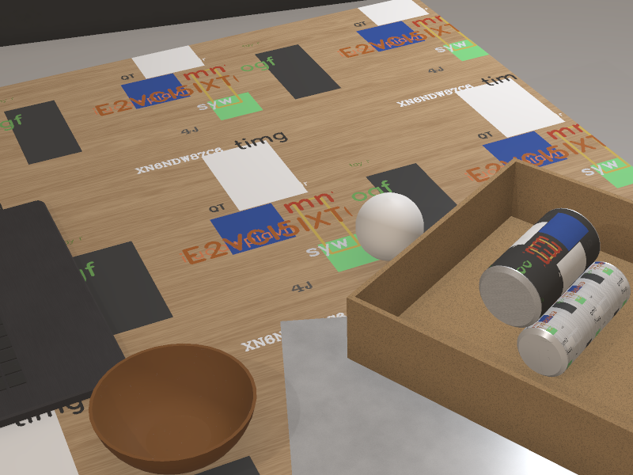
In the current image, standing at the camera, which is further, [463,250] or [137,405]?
[463,250]

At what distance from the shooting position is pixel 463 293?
1181 millimetres

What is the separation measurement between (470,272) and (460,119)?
323mm

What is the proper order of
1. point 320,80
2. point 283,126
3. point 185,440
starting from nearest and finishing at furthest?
1. point 185,440
2. point 283,126
3. point 320,80

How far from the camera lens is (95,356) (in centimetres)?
110.6

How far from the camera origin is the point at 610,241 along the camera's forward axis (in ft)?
3.99

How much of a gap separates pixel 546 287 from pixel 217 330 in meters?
0.33

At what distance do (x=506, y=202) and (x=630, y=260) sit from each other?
0.482 ft

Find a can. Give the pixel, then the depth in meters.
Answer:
[540,267], 1.050 meters

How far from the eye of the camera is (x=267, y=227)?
129.1 cm

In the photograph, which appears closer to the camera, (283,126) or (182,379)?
(182,379)

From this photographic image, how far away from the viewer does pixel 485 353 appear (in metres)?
1.11

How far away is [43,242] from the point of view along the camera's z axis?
1.26 meters

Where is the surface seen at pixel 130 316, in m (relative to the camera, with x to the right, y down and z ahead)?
(-0.190, 0.080, 1.172)

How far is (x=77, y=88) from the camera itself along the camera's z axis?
1.57m

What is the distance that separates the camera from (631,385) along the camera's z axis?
3.491 ft

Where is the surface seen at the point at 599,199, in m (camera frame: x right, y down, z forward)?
(0.295, -0.039, 1.200)

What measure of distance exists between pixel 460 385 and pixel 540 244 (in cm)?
15.7
